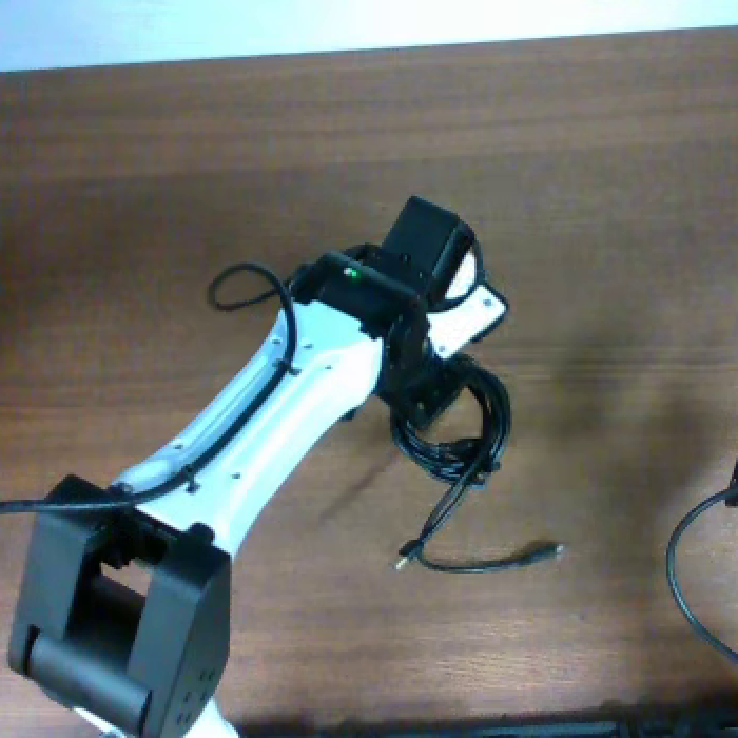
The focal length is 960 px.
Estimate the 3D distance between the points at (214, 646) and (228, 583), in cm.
4.3
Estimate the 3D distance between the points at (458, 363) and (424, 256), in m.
0.133
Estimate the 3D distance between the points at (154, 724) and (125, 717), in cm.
1.7
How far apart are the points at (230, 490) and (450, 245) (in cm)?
27.3
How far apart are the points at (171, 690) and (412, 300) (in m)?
0.264
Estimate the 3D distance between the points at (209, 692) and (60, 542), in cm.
11.8
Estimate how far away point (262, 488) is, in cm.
50.3
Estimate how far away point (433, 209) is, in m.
0.659
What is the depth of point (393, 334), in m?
0.585
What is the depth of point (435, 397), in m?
0.760
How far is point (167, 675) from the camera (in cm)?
44.7
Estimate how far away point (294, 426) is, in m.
0.515
